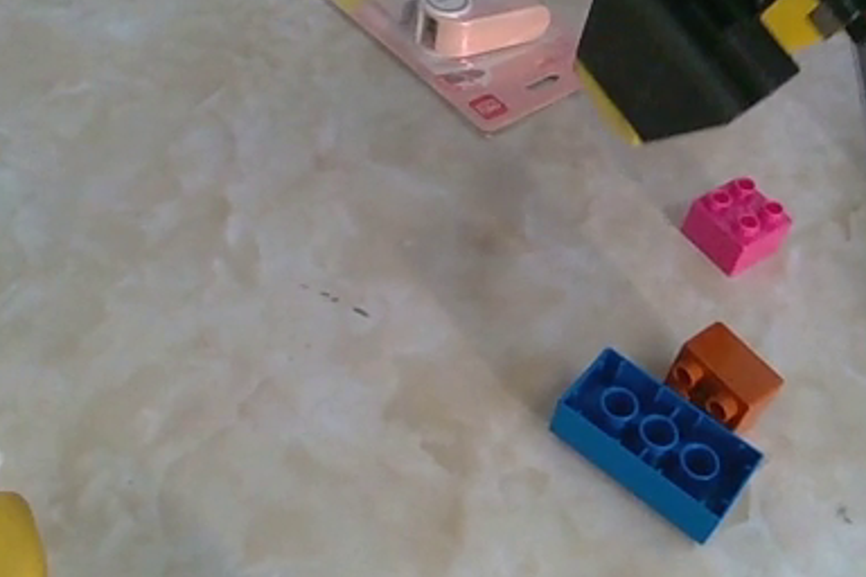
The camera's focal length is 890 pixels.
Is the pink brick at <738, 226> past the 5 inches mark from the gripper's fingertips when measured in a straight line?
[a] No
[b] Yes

b

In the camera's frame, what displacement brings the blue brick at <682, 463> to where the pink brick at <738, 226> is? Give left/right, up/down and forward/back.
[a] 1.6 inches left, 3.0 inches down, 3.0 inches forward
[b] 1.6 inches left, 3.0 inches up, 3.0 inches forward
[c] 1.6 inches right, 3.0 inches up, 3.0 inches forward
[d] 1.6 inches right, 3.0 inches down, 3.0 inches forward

c

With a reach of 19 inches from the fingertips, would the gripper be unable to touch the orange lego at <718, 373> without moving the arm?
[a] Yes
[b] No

b

